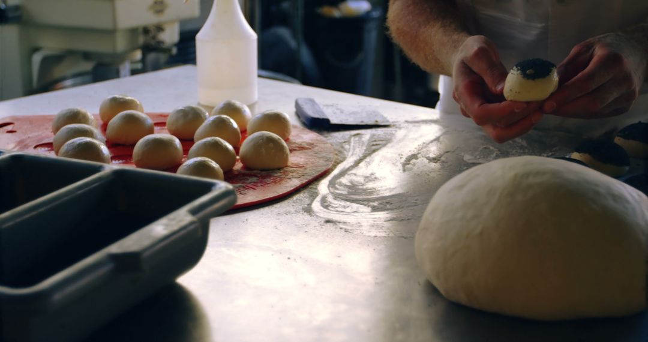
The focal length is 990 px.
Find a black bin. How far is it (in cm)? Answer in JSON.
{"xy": [348, 50], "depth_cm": 434.6}
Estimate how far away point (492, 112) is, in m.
1.755
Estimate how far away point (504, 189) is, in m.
1.382
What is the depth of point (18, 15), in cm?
265.1
